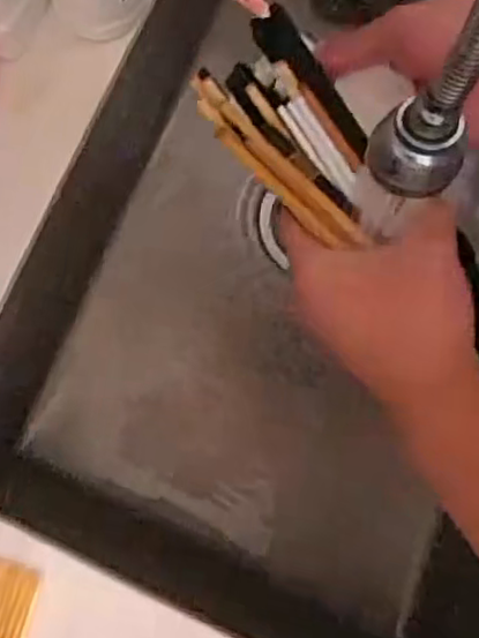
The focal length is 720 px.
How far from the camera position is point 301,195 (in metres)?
0.404

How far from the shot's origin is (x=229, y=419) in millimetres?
651

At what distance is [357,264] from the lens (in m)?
0.425

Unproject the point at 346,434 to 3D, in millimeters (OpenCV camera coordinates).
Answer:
(83, 89, 653)

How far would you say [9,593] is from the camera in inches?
15.20

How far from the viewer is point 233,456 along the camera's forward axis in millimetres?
635

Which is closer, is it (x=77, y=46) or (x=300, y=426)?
(x=77, y=46)

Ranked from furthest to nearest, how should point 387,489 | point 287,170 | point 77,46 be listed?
point 387,489 → point 77,46 → point 287,170

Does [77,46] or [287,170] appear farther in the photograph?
[77,46]

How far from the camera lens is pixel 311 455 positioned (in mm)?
645

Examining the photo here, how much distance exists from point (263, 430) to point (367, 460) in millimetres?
84

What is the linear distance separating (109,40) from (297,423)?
367 millimetres

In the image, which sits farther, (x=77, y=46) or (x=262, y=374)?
(x=262, y=374)

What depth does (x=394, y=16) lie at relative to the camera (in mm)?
420

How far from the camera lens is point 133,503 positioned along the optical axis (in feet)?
1.964

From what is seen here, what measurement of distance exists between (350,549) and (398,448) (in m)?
0.094

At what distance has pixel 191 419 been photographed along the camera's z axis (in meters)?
0.646

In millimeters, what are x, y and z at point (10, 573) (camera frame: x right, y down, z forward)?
(-120, 128, 389)

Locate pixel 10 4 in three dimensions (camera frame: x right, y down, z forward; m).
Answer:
(-0.131, -0.182, 0.380)

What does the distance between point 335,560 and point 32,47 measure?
0.429 meters

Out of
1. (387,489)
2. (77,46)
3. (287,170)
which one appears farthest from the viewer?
(387,489)

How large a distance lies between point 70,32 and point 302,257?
0.659ft

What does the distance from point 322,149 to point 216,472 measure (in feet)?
1.069
